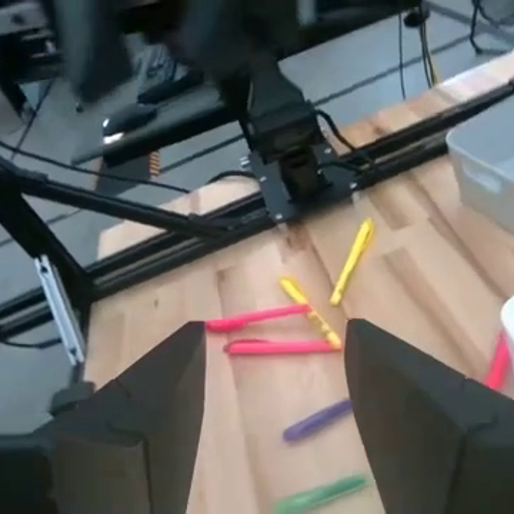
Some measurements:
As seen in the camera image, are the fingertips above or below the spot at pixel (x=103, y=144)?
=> below
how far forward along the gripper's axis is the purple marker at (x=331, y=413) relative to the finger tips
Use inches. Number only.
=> 10.0
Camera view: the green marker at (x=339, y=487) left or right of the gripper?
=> right
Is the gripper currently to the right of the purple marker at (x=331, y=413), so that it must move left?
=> no
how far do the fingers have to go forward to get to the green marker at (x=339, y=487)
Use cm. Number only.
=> 19.4
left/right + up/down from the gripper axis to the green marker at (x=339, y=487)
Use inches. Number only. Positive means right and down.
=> 3.0, 10.0
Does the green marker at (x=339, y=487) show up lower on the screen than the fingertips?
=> yes
